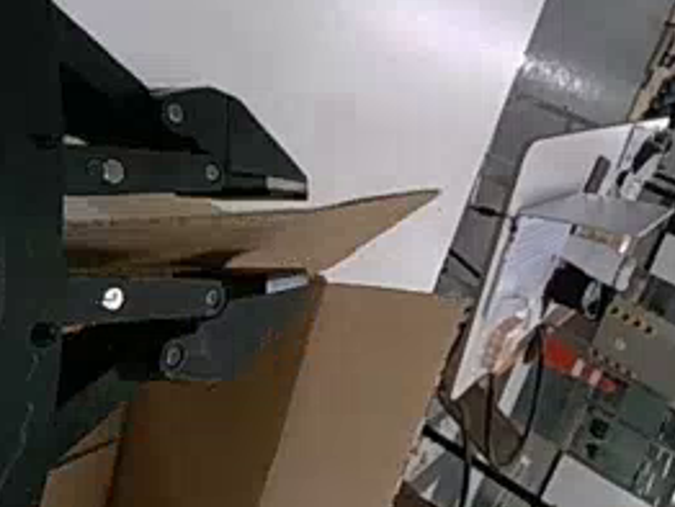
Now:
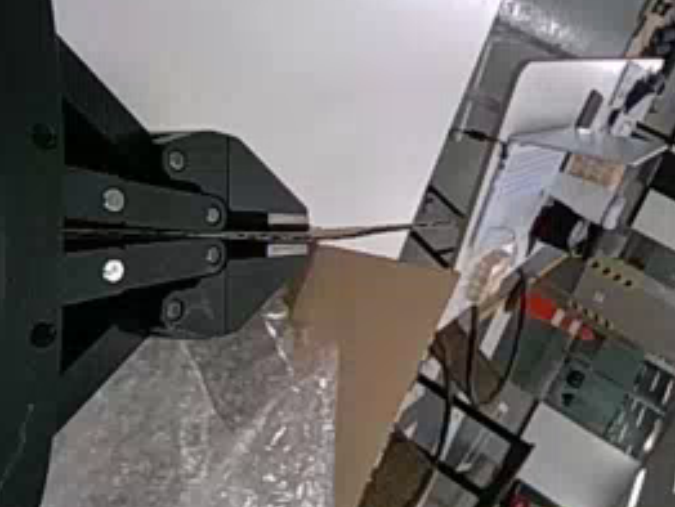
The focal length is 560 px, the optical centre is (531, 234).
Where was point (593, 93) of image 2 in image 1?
[600, 159]
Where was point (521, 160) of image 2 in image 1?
[531, 231]
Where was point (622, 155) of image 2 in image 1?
[628, 225]
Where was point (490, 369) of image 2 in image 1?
[510, 427]
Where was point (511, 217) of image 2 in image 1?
[523, 284]
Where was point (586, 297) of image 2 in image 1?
[606, 345]
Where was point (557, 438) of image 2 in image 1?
[582, 492]
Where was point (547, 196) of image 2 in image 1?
[559, 259]
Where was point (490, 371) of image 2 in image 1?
[510, 430]
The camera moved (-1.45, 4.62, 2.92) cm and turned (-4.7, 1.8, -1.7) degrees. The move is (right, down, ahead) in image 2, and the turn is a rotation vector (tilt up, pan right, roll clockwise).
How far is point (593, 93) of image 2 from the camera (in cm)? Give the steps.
In image 1: (600, 159)
Lens distortion: small
With the camera's turn undone = (600, 159) rotated by (4.7, -1.8, 1.7) degrees = (586, 114)
Disparity in y = 114 - 93 = 21 px
Pixels from centre = 114 - 234 = -120 px
Depth = (focal length * move down - pixels from centre * move ahead) / disparity = (560 * 4.62 - (-120) * 2.92) / 21 = (2587.2 - (-350.4)) / 21 = 2937.6 / 21 = 139.9 cm
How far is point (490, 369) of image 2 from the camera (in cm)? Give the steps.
In image 1: (510, 427)
Lens distortion: small
With the camera's turn undone = (510, 427) rotated by (4.7, -1.8, 1.7) degrees = (488, 376)
Disparity in y = 376 - 369 = 7 px, too small to triangulate
Depth by eye ≈ 224.3 cm
